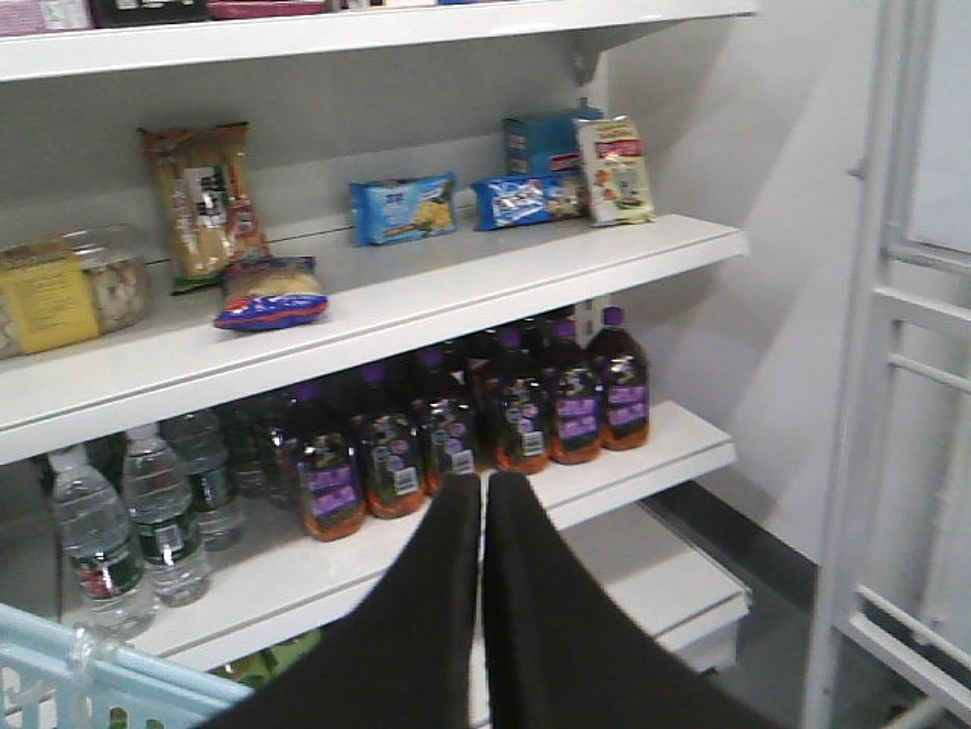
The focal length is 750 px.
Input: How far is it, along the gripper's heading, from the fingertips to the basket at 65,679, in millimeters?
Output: 120 millimeters from the fingertips.
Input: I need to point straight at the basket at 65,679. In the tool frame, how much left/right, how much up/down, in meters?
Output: Move the gripper 0.155 meters to the left and 0.150 meters down.
